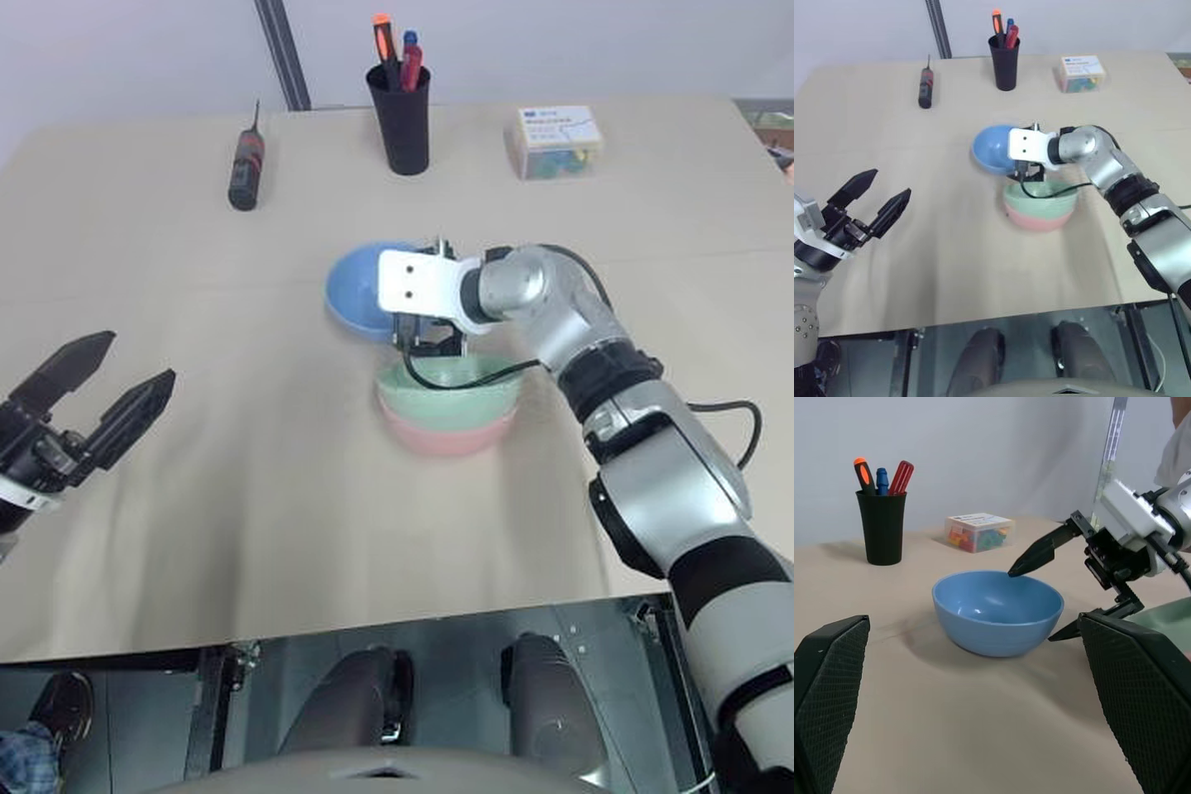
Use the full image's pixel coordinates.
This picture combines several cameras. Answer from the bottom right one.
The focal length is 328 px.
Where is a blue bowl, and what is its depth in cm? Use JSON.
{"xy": [997, 614], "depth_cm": 39.2}
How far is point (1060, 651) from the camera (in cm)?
34.1
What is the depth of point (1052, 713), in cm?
26.7
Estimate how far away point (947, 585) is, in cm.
37.8
